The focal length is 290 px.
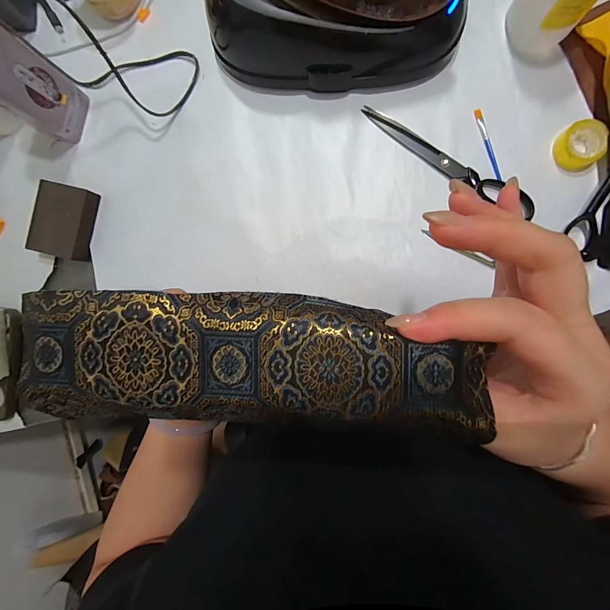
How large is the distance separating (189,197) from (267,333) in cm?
34.3

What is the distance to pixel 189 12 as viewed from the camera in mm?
393

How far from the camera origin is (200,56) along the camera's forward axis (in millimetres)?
390

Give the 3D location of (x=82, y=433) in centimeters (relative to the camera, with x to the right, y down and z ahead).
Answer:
(-62.3, 36.1, 83.0)

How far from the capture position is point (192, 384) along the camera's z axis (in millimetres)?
142

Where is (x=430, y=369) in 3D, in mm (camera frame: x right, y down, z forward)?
(56, 29, 130)

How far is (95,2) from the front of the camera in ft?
1.25

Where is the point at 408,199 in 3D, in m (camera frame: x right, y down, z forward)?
(0.134, -0.135, 0.372)

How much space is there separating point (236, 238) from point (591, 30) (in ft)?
1.65

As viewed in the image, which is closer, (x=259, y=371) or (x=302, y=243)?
(x=259, y=371)

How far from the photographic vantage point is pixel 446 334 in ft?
0.40

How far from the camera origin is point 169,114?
40.0cm

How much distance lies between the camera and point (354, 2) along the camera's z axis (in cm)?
28.9

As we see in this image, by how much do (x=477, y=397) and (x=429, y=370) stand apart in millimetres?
28

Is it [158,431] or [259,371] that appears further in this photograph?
[158,431]

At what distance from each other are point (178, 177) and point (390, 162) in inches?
11.24

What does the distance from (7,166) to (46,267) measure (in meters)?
0.15

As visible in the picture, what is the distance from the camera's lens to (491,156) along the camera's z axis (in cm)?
35.9

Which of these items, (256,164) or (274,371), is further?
(256,164)

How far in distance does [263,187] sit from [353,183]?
0.12 meters

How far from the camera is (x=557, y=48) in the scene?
0.35 m
